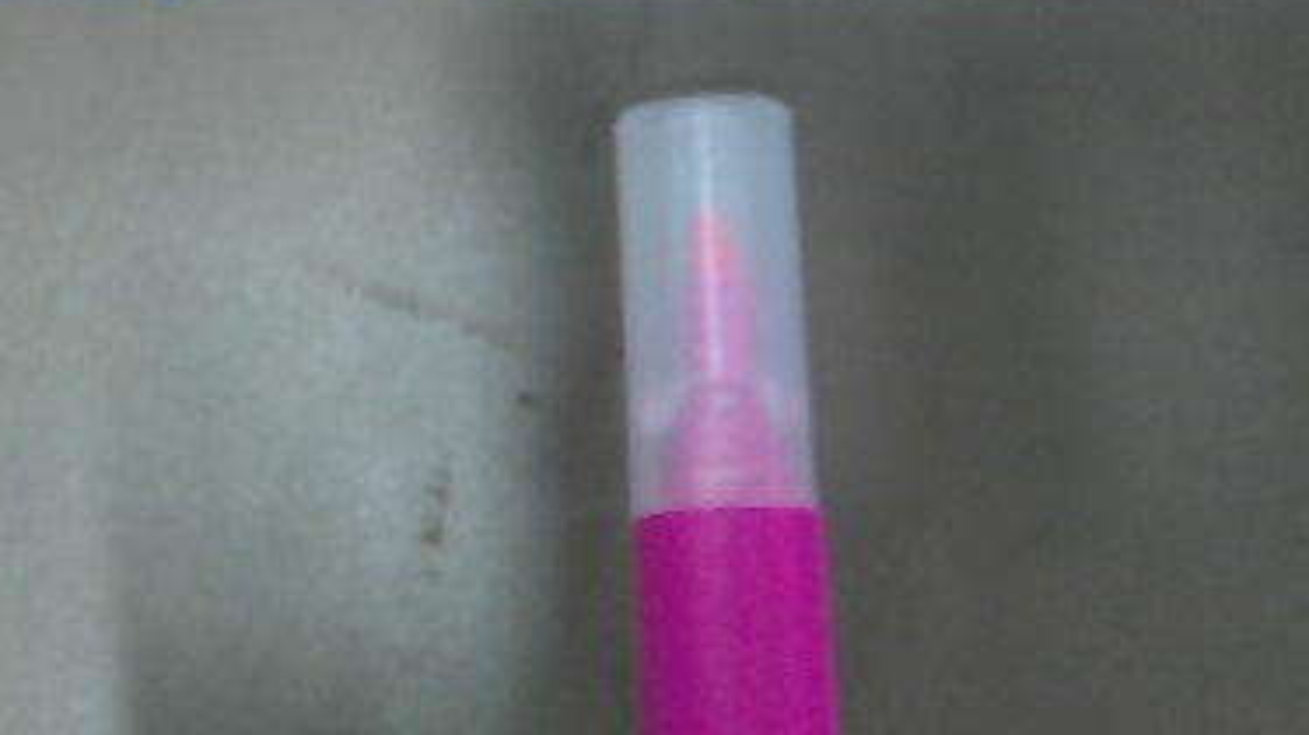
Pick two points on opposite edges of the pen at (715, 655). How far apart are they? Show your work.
Physical size ≈ 1.4 cm
Edges: (643, 660), (829, 649)
Apparent size = √((829 − 643)² + (660 − 649)²) = 186 px
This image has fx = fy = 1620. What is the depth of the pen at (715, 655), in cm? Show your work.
Distance from the camera = focal length × physical size ÷ apparent size = 1620 × 1.4 ÷ 186 = 12.2 cm
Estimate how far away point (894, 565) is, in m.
0.155
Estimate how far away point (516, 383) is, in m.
0.154
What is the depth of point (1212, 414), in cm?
15.3
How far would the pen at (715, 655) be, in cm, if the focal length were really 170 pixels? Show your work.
Distance from the camera = focal length × physical size ÷ apparent size = 170 × 1.4 ÷ 186 = 1.3 cm
